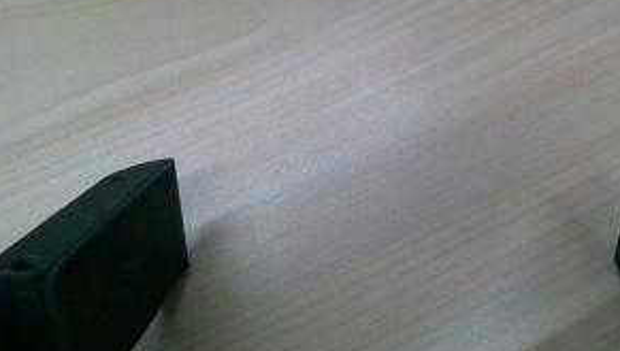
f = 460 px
Between pixel (69, 232) and pixel (11, 43), the one more in the foreground is pixel (69, 232).
Between pixel (520, 294) and pixel (371, 166), the one more in the foreground is pixel (520, 294).
The distance between the lens and pixel (516, 237) is 4.9 in.
The segment joining pixel (520, 294) and pixel (371, 166) has a length of 2.2 in.
The distance from the camera to pixel (478, 245) is 4.9 in.
From pixel (69, 232) to pixel (516, 237) it is 4.2 in.
